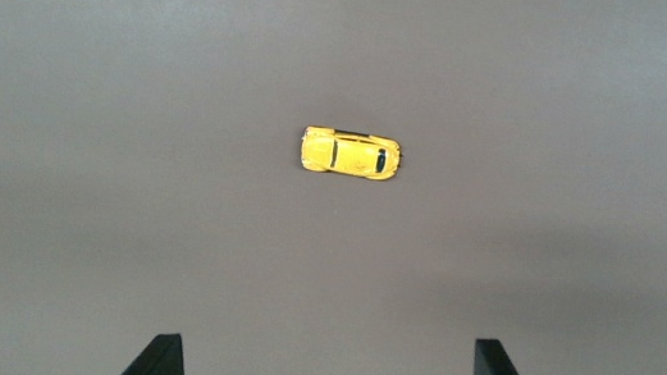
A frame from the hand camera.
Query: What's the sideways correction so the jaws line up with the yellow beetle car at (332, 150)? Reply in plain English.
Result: The left/right displacement of the yellow beetle car at (332, 150) relative to the tool tip is 0.8 inches to the left.
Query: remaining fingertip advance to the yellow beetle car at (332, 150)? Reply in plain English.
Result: The forward offset of the yellow beetle car at (332, 150) from the gripper's fingertips along the gripper's pointing direction is 14.4 inches.
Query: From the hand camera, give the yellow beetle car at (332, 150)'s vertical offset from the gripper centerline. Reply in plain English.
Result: In the wrist view, the vertical jog that puts the tool tip in line with the yellow beetle car at (332, 150) is 1.4 inches up.
